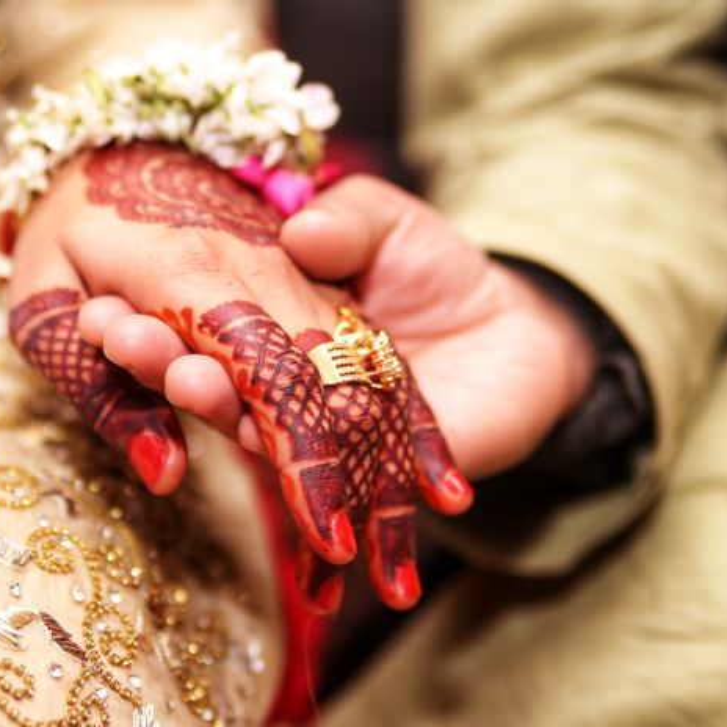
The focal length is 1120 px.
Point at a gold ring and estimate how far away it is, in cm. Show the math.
Location: (358, 356)
Edge pixels: (318, 343), (405, 373)
Size in the image = √((405 − 318)² + (373 − 343)²) = 92 px
Physical size ≈ 2.3 cm
Depth = focal length × physical size ÷ size in the image = 1120 × 2.3 ÷ 92 = 28.0 cm
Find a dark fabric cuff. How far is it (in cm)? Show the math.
Location: (561, 456)
Edge pixels: (505, 569), (621, 334)
Size in the image = √((621 − 505)² + (569 − 334)²) = 262 px
Physical size ≈ 9.0 cm
Depth = focal length × physical size ÷ size in the image = 1120 × 9.0 ÷ 262 = 38.5 cm
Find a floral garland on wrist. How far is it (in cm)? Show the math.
Location: (180, 113)
Edge pixels: (8, 129), (337, 113)
Size in the image = √((337 − 8)² + (129 − 113)²) = 329 px
Physical size ≈ 9.4 cm
Depth = focal length × physical size ÷ size in the image = 1120 × 9.4 ÷ 329 = 32.0 cm
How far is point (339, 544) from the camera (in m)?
0.259
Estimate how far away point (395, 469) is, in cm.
28.5
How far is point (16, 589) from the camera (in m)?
0.274
